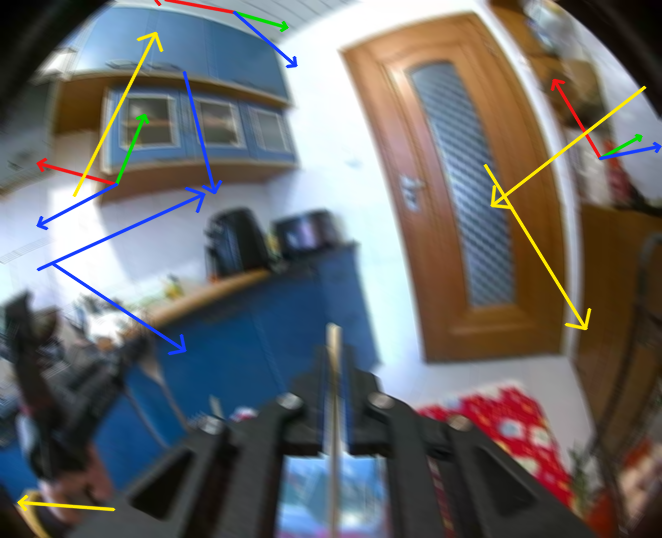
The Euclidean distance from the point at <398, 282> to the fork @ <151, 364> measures 1272 mm.
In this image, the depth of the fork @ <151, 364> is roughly 201 mm.
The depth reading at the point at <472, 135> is 894 mm.
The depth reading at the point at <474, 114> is 842 mm.
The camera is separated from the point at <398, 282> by 1346 mm.
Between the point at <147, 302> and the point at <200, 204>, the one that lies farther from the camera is the point at <200, 204>.
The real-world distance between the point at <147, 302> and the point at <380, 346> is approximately 1294 mm.
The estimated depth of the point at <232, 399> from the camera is 679 mm.
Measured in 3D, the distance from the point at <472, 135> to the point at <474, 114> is 120 mm.
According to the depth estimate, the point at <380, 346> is 1534 mm from the camera.
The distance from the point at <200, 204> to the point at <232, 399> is 989 mm.
